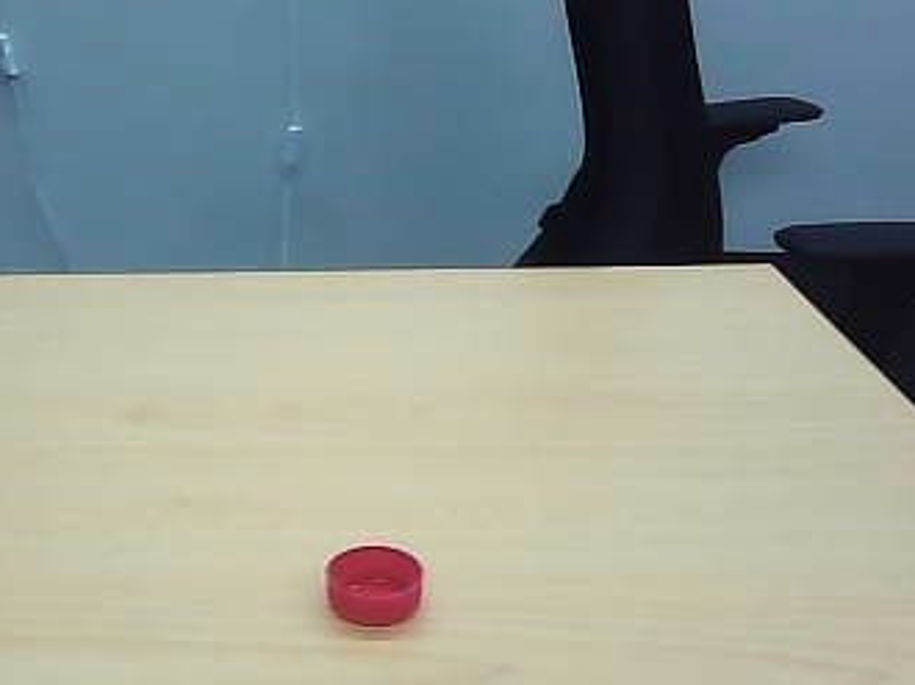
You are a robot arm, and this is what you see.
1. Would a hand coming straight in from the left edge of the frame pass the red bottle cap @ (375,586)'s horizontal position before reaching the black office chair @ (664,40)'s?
yes
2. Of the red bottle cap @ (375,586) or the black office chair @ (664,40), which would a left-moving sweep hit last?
the red bottle cap
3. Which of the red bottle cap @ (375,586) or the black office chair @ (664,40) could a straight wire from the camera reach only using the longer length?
the black office chair
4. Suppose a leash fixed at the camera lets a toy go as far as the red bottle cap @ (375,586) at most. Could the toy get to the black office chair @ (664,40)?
no
